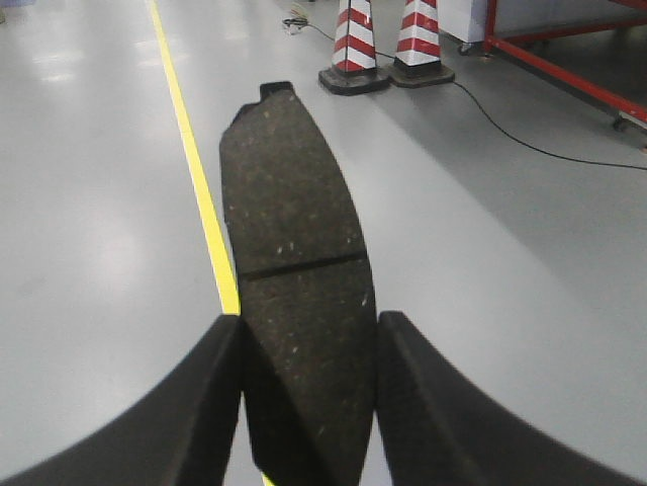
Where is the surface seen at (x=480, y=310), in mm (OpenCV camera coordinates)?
(492, 259, 1450)

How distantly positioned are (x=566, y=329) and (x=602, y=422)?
281 millimetres

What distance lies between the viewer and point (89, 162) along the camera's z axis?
2.237m

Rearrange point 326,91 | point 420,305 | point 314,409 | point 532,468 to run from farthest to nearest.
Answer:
point 326,91 → point 420,305 → point 314,409 → point 532,468

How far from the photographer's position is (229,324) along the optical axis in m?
0.122

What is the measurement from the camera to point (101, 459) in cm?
7.2

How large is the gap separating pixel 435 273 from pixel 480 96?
58.07 inches

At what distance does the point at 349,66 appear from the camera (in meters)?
2.755

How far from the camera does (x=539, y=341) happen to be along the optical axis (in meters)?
1.354

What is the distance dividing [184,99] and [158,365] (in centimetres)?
181.3

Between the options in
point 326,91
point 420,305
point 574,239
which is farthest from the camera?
point 326,91

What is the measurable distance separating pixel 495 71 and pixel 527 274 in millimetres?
1797

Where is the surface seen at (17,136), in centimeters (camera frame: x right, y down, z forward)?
(-146.0, -42.3, 248.9)

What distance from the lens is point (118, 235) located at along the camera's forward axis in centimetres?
179.7

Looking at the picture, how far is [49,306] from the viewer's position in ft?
5.004

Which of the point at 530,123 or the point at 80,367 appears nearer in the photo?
the point at 80,367

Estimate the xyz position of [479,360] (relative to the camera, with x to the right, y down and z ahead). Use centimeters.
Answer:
(44.1, 36.6, 130.9)

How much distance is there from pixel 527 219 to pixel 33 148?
219.9 cm

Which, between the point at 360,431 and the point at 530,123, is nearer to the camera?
the point at 360,431

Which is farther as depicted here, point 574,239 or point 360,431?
point 574,239

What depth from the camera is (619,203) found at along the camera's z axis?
1851 mm

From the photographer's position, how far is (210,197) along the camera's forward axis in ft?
6.421

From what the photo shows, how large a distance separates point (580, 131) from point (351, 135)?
1.053 metres
